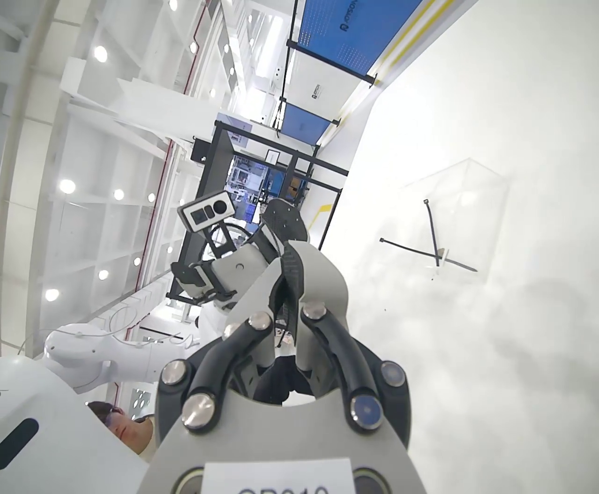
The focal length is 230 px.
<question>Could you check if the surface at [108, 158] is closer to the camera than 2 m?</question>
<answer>no</answer>
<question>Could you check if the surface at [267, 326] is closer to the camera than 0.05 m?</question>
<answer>no</answer>
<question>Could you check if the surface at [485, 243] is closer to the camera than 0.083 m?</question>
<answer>no</answer>
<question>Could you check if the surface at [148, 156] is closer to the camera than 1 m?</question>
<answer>no</answer>
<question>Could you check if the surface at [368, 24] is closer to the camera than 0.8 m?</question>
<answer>no</answer>
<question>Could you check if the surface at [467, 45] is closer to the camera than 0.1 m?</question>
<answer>no</answer>
